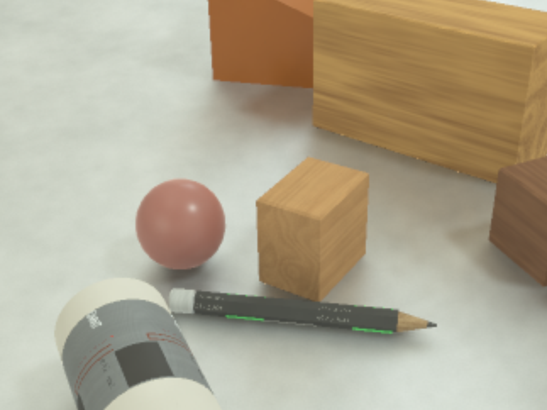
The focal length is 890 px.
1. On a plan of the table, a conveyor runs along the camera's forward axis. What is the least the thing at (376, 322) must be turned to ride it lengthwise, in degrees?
around 80 deg
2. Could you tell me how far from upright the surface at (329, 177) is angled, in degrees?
around 90 deg
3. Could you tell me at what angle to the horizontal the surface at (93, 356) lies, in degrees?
around 37 deg
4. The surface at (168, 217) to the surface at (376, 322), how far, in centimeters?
around 10.3 cm
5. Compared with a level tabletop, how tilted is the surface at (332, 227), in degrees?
around 90 deg
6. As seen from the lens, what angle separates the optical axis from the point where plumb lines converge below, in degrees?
around 58 deg
